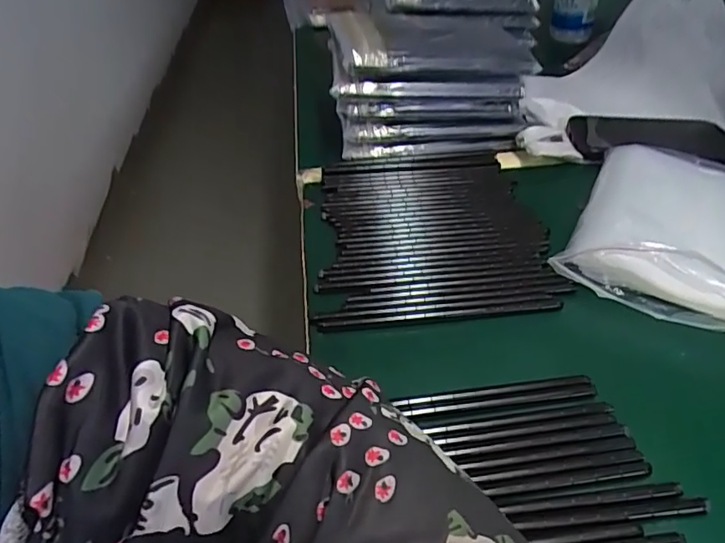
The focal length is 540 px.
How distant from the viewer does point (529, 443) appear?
11.75 inches

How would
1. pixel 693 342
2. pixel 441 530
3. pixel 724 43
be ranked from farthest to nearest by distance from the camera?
pixel 724 43 > pixel 693 342 > pixel 441 530

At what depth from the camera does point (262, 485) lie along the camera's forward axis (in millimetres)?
169

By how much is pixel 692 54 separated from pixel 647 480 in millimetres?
591

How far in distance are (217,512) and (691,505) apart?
24.0 cm

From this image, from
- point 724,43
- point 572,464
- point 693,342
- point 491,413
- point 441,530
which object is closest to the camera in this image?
point 441,530

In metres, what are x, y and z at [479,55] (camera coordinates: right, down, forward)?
(0.111, -0.204, 0.501)

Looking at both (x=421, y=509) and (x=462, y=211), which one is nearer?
(x=421, y=509)

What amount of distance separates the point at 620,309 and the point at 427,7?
0.444m

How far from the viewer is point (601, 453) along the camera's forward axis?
0.949ft

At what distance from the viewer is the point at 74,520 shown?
154 mm

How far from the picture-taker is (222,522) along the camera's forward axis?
6.72 inches

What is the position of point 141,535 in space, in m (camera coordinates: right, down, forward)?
(-0.064, 0.076, 0.161)

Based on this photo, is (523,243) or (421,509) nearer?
(421,509)

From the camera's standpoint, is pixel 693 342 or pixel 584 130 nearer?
pixel 693 342

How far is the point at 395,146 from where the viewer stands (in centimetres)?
55.9

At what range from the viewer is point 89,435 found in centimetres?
15.8

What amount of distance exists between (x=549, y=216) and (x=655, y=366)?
6.66 inches

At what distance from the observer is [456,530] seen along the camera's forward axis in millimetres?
167

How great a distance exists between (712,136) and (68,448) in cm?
65.1

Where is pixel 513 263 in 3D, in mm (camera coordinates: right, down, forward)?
(122, -7, 428)

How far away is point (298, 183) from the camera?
0.543 meters

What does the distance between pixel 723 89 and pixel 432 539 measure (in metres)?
0.671
